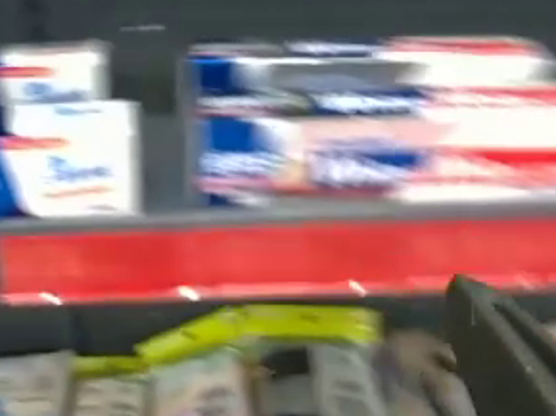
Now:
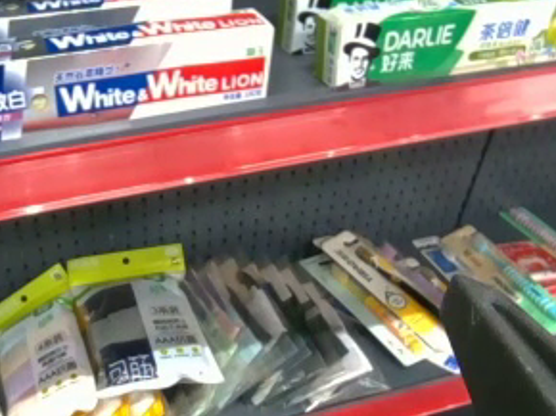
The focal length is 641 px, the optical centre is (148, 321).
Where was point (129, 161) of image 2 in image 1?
[383, 251]
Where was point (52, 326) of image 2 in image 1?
[219, 376]
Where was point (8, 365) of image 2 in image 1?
[164, 407]
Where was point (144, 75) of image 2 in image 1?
[422, 151]
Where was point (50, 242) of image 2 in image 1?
hidden
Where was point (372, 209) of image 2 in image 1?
out of view
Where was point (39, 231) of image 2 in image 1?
hidden
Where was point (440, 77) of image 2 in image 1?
out of view
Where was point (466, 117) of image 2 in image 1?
out of view
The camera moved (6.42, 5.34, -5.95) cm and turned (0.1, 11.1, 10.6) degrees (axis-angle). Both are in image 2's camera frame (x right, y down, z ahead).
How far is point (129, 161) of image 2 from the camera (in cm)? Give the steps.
Match in image 1: (383, 251)
Lens distortion: small
Corrected for the turn = (383, 251) rotated by (-0.1, -11.1, -10.6) degrees = (235, 227)
Disparity in x = 235 - 129 = 106 px
Pixels from centre = 235 - 148 = 87 px
Depth = (focal length · move right - pixels from centre · move ahead) / disparity = (641 · 6.42 - 87 · (-5.95)) / 106 = (4115.22 - (-517.65)) / 106 = 4632.87 / 106 = 43.7 cm
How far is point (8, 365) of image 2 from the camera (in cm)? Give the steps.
Match in image 1: (164, 407)
Lens distortion: small
Corrected for the turn = (164, 407) rotated by (-0.1, -11.1, -10.6) degrees = (55, 416)
Disparity in y = 416 - 365 = 51 px
Pixels from centre = 416 - 321 = 95 px
Depth = (focal length · move down - pixels from centre · move ahead) / disparity = (641 · 5.34 - 95 · (-5.95)) / 51 = (3422.94 - (-565.25)) / 51 = 3988.19 / 51 = 78.2 cm
